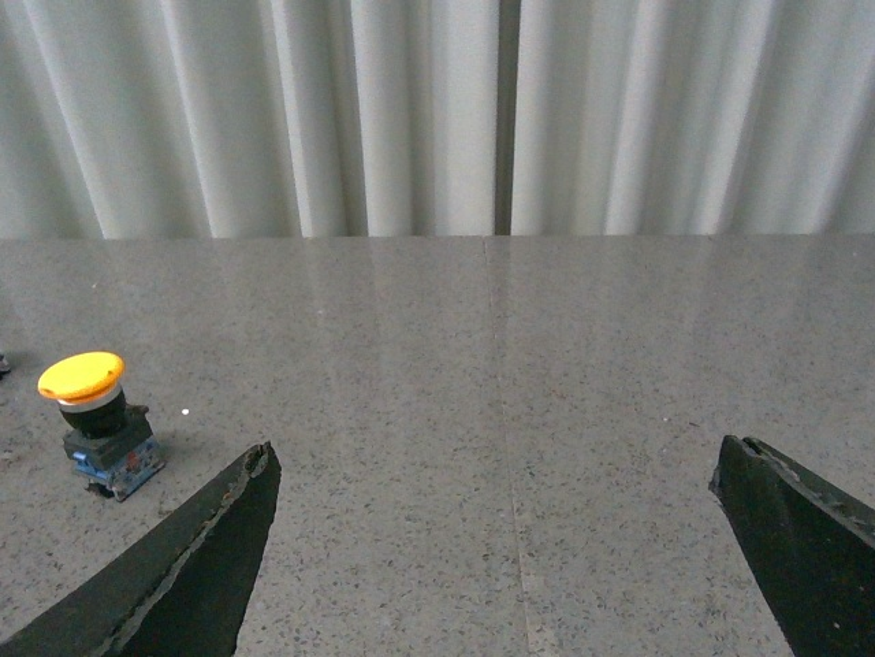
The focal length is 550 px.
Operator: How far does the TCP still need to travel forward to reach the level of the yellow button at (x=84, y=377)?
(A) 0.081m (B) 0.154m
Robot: B
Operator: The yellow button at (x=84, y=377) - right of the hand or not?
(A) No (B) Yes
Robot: A
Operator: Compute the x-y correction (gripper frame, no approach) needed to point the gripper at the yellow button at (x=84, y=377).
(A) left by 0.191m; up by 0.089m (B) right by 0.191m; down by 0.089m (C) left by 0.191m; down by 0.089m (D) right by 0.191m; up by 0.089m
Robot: C
